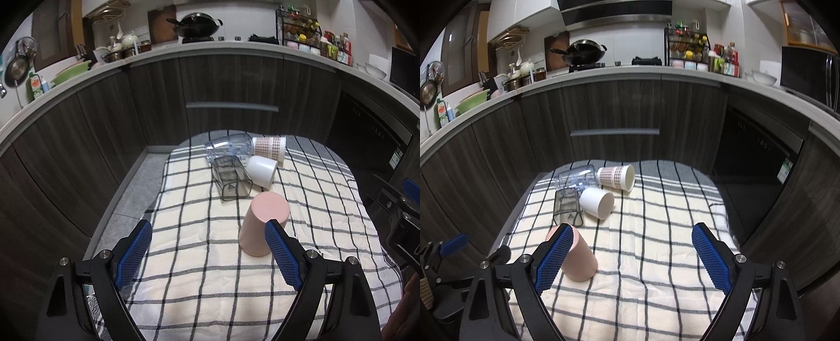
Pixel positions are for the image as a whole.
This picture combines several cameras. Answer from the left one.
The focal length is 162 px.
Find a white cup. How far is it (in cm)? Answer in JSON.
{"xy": [263, 171], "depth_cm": 33.7}
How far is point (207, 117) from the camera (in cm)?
101.8
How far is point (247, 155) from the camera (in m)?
0.419
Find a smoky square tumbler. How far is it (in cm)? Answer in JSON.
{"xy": [231, 178], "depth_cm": 39.6}
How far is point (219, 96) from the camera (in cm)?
90.1
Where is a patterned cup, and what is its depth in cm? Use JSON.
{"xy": [270, 148], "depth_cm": 40.4}
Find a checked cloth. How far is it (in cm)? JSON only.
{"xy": [197, 236], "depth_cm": 29.7}
